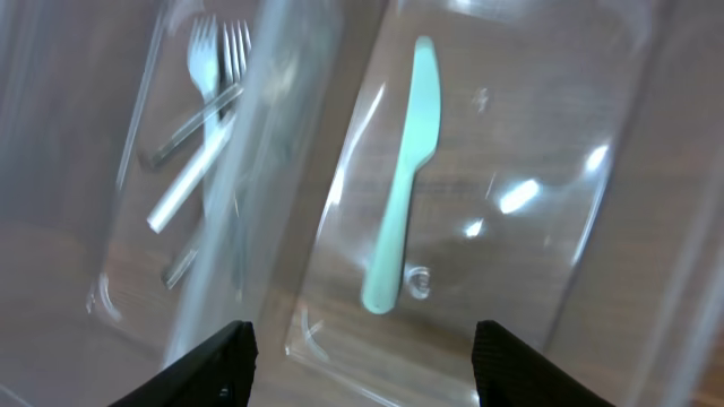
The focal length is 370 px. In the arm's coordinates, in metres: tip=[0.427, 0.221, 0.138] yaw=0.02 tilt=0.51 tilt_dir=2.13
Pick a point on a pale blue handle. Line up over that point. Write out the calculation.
Pale blue handle: pixel (380, 287)
Where the gripper would land: (422, 258)
Gap right in the picture: about -0.028 m
Gap up in the picture: about -0.020 m
Picture right, in the arm's axes = (cos(yaw), sin(yaw)) = (cos(0.02), sin(0.02)) = (1.000, 0.020)
Picture up, in the arm's axes = (-sin(yaw), cos(yaw)) = (-0.020, 1.000)
Move = gap right * picture right + gap up * picture up = -0.028 * (1.000, 0.020) + (-0.020) * (-0.020, 1.000) = (-0.028, -0.021) m
New position = tip + move = (0.427, 0.221) + (-0.028, -0.021) = (0.399, 0.200) m
Length of the move = sqrt((-0.028)^2 + (-0.021)^2) = 0.035 m
Lined up already (within 0.02 m)? 0.035 >= 0.02, so no
